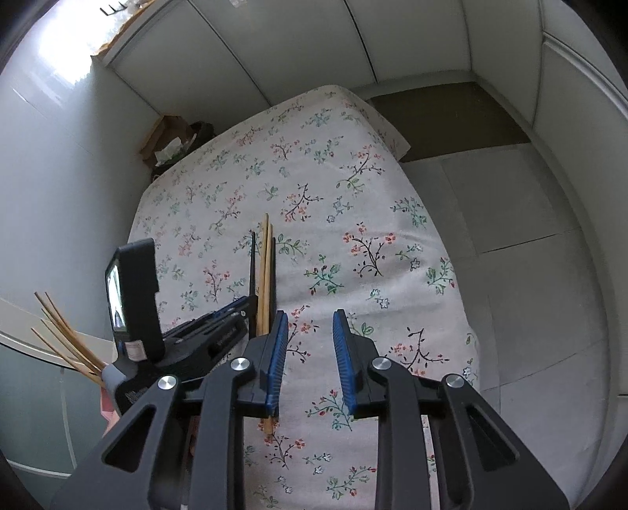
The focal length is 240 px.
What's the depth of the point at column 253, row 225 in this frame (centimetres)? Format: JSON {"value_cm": 30.8}
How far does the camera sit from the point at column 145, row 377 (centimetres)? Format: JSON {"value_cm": 11.0}
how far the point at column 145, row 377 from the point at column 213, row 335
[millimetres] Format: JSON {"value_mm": 57}
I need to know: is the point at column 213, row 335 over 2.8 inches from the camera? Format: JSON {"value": true}
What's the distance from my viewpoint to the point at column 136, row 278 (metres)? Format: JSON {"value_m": 0.126}
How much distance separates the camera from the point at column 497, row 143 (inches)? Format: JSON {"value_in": 19.7}
